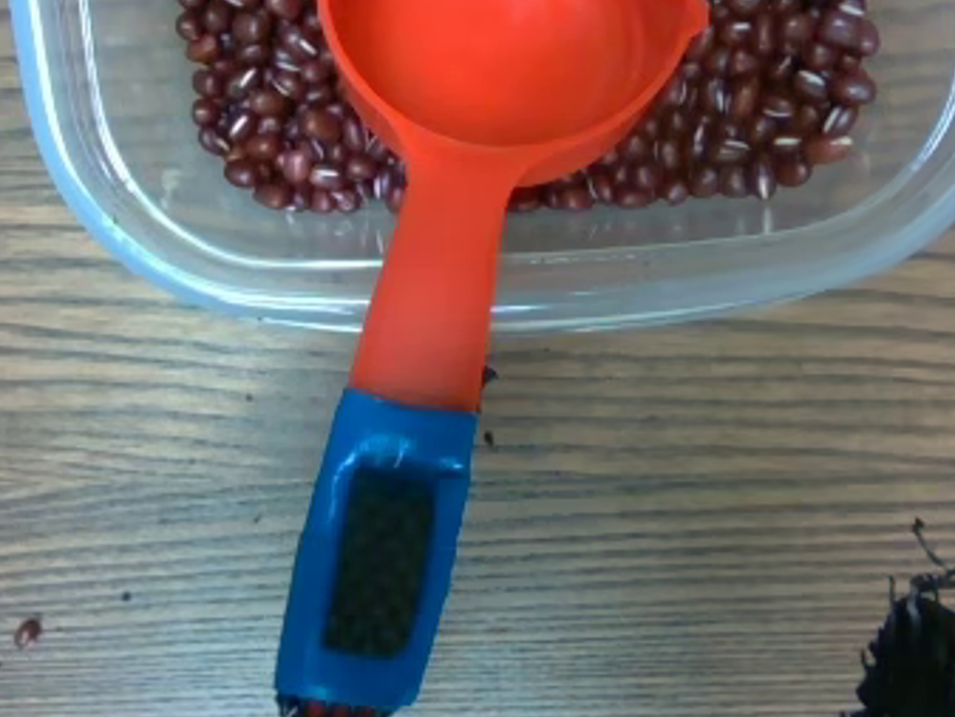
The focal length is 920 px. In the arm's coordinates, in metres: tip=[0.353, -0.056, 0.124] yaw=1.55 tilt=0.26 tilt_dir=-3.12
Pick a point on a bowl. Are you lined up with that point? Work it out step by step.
Bowl: pixel (605, 267)
Where the gripper would land: (435, 492)
Gap right in the picture ≈ 0.027 m
Gap up in the picture ≈ 0.031 m
Picture right, in the arm's axes = (cos(yaw), sin(yaw)) = (cos(1.55), sin(1.55)) = (0.021, 1.000)
Picture up, in the arm's axes = (-sin(yaw), cos(yaw)) = (-1.000, 0.021)
Move = gap right * picture right + gap up * picture up = 0.027 * (0.021, 1.000) + 0.031 * (-1.000, 0.021) = (-0.030, 0.028) m
Target = tip + move = (0.353, -0.056) + (-0.030, 0.028) = (0.323, -0.028) m
Distance to move = sqrt((-0.030)^2 + 0.028^2) = 0.041 m
Lined up (within 0.02 m)? 0.041 >= 0.02, so no
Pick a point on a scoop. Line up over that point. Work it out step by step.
Scoop: pixel (511, 7)
Where the gripper would land: (435, 492)
Gap right in the picture ≈ 0.012 m
Gap up in the picture ≈ 0.075 m
Picture right, in the arm's axes = (cos(yaw), sin(yaw)) = (cos(1.55), sin(1.55)) = (0.021, 1.000)
Picture up, in the arm's axes = (-sin(yaw), cos(yaw)) = (-1.000, 0.021)
Move = gap right * picture right + gap up * picture up = 0.012 * (0.021, 1.000) + 0.075 * (-1.000, 0.021) = (-0.075, 0.014) m
Target = tip + move = (0.353, -0.056) + (-0.075, 0.014) = (0.278, -0.042) m
Distance to move = sqrt((-0.075)^2 + 0.014^2) = 0.076 m
Lined up to begin with (within 0.02 m)? 0.076 >= 0.02, so no
